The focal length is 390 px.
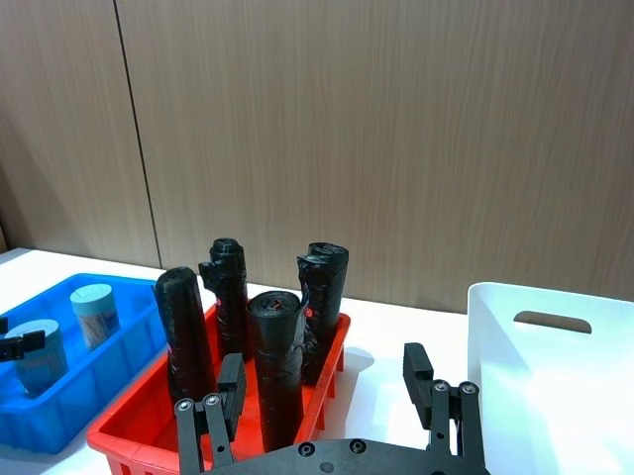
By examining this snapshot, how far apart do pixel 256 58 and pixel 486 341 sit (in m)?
0.500

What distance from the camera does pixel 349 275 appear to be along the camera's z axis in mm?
649

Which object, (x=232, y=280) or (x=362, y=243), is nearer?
(x=232, y=280)

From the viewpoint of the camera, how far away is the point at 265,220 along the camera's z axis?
0.661 metres

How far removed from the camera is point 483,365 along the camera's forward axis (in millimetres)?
481

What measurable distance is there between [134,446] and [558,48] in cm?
59.5

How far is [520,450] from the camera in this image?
0.383 meters

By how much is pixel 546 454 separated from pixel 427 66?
1.509 ft

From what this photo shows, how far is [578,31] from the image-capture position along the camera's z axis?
443mm

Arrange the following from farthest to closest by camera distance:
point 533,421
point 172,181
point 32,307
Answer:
1. point 172,181
2. point 32,307
3. point 533,421

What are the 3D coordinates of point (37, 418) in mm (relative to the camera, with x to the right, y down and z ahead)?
(-254, 165, 353)

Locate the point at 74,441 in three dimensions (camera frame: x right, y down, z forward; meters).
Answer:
(-0.244, 0.208, 0.393)

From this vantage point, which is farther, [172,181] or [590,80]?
[172,181]

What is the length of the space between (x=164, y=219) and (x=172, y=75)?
0.254 m

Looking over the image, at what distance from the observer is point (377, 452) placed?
0.350 ft

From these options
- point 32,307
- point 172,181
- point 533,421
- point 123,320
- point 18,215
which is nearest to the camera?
point 533,421

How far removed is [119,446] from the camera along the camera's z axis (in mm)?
301

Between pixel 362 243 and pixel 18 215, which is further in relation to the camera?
pixel 18 215

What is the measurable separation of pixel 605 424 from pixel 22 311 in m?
0.700

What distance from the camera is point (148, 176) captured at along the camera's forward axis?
70.6 cm

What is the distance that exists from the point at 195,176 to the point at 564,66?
1.822 ft

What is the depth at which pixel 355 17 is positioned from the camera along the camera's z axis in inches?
20.07

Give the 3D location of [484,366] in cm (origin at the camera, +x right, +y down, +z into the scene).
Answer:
(21.1, 16.0, 48.1)
